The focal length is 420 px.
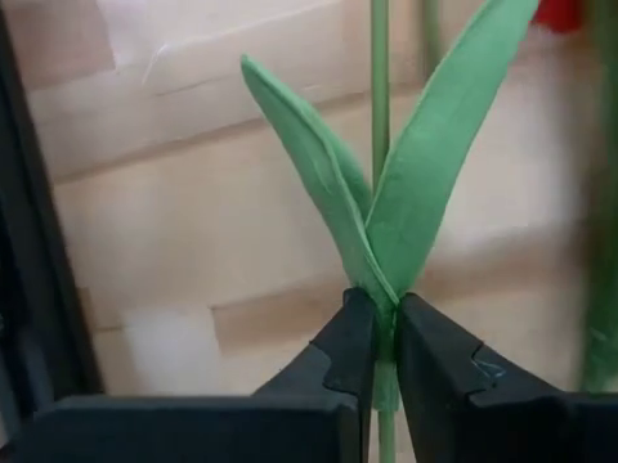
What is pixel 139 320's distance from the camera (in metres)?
0.150

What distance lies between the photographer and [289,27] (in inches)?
5.40

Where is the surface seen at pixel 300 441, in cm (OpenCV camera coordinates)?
(-0.1, 1.8, 3.6)

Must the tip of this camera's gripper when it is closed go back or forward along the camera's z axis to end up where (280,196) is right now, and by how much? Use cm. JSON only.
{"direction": "forward", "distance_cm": 3.2}

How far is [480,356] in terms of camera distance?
0.219 feet

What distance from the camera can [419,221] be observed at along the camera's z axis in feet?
0.350

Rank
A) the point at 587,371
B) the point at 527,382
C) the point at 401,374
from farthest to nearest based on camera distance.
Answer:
the point at 587,371, the point at 401,374, the point at 527,382

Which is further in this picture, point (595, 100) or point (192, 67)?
point (192, 67)

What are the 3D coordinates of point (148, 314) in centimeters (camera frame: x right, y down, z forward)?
(-5.5, 2.9, 14.9)

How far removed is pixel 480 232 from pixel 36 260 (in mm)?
142

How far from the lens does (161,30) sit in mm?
144

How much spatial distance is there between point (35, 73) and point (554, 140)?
0.176 m

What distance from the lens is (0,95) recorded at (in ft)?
0.467

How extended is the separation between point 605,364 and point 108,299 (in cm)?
16.3

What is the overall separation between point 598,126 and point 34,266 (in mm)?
183

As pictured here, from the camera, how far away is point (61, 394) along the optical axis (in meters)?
0.137

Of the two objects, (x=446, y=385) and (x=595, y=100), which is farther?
(x=595, y=100)

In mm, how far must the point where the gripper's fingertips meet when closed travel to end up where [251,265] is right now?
52

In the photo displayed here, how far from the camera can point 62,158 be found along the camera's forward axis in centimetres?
15.2

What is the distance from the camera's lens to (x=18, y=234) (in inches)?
5.36

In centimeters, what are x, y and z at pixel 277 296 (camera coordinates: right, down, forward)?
(-1.0, 2.2, 14.1)

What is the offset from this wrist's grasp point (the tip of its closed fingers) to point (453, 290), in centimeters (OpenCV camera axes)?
(2.7, -0.1, 2.3)

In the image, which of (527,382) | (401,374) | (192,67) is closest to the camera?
(527,382)

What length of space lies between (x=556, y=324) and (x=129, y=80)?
16.3 cm

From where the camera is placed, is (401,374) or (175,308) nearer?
(401,374)

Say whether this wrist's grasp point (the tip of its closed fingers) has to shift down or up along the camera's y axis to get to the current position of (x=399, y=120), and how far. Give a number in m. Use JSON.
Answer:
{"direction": "up", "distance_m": 0.056}

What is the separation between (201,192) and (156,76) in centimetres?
4.2
